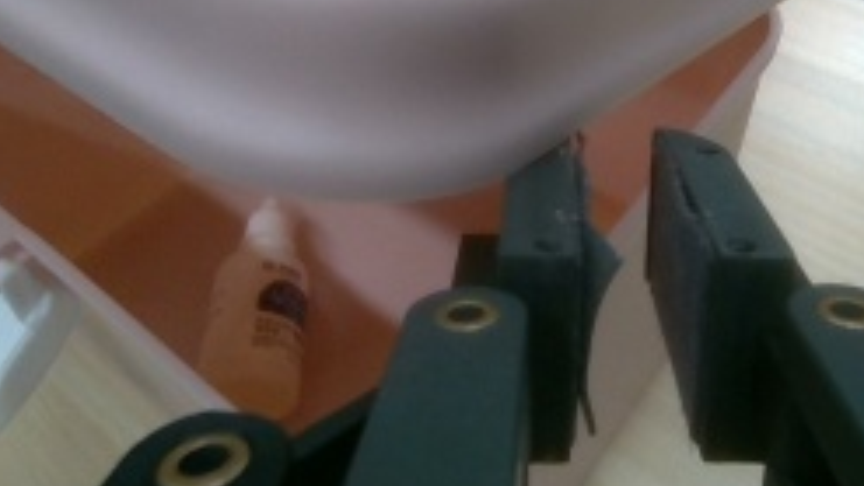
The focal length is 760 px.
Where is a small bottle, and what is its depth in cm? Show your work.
Pixel: (250, 354)
Endpoints: (210, 303), (304, 312)
Span in the image = √((304 − 210)² + (312 − 303)²) = 94 px
Actual span ≈ 3.0 cm
Distance from the camera = focal length × actual span / span in the image = 760 × 3.0 / 94 = 24.3 cm
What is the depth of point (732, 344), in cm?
7.4
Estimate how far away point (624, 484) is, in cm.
23.1
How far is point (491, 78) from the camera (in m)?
0.086
